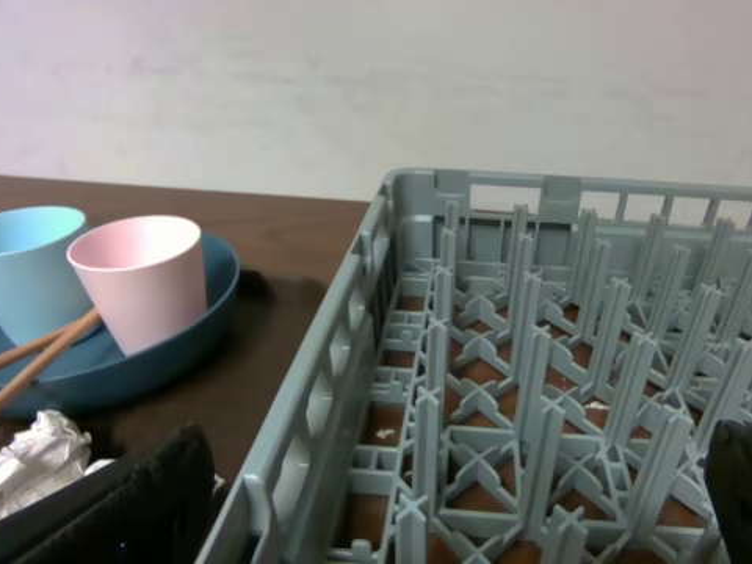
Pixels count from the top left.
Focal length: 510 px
- finger-to-blue plate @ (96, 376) gap: 27.3 cm
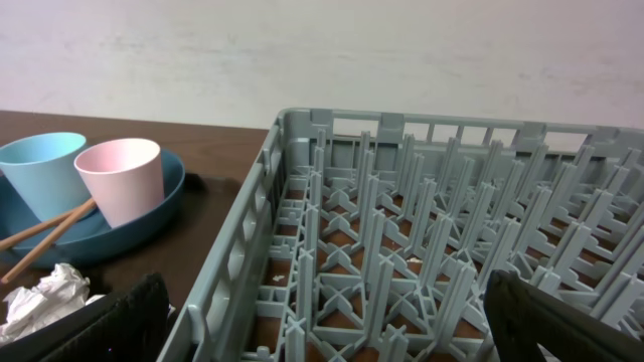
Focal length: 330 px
- finger-to-blue plate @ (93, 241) gap: 27.3 cm
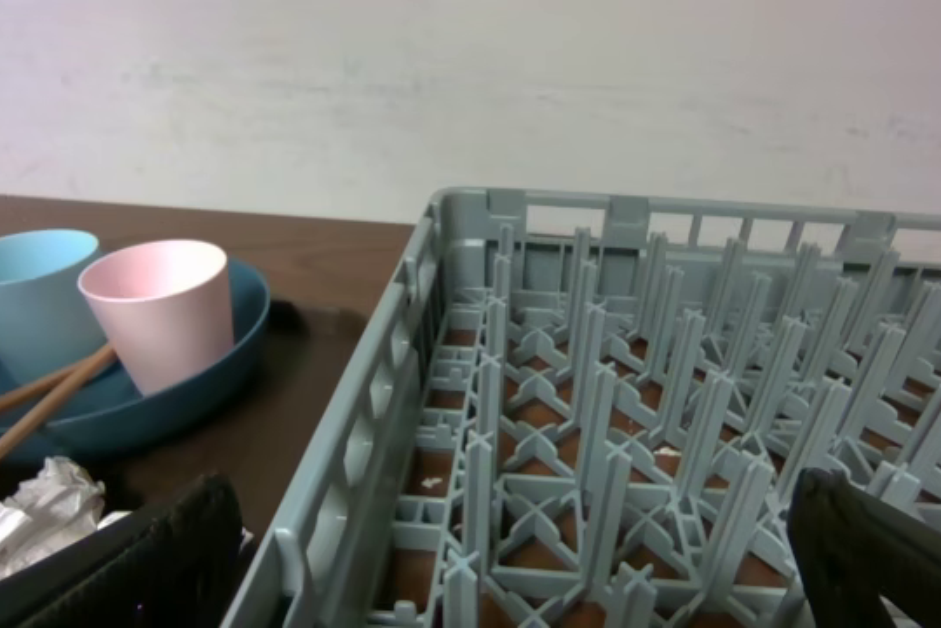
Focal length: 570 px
- finger-to-blue plate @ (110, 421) gap: 27.4 cm
